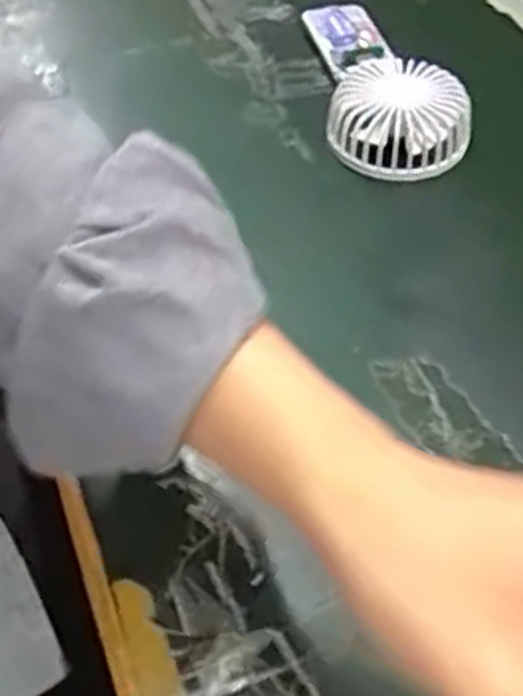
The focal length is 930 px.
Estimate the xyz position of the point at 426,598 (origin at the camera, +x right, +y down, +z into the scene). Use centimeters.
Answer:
(4.5, 6.8, 25.2)

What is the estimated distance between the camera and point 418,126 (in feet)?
1.874

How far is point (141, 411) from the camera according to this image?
1.005ft

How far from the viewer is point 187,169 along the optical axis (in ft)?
1.118

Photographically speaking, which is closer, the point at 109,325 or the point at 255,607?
the point at 109,325

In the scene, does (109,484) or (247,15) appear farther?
(247,15)

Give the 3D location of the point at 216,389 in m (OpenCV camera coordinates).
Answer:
(-0.014, 0.013, 0.297)

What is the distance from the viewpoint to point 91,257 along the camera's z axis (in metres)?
0.301

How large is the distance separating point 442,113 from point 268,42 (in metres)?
0.166

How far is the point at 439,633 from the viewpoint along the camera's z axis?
250 millimetres

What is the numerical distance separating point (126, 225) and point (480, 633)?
0.166m

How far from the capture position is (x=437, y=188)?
57.1 cm

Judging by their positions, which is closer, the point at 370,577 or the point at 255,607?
the point at 370,577

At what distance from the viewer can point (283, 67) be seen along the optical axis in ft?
2.160

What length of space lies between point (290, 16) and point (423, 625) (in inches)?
21.22

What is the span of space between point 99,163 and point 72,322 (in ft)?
0.212

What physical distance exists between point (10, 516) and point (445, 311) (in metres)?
0.288

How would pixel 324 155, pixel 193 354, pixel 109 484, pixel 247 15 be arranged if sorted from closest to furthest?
pixel 193 354 < pixel 109 484 < pixel 324 155 < pixel 247 15

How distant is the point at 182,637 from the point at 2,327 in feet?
0.496

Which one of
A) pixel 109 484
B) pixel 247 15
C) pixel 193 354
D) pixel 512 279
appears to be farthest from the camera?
pixel 247 15

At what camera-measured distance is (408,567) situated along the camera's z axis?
25.6 centimetres

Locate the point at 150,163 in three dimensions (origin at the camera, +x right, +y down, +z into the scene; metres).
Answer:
(-0.040, -0.066, 0.334)

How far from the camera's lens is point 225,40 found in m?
0.677
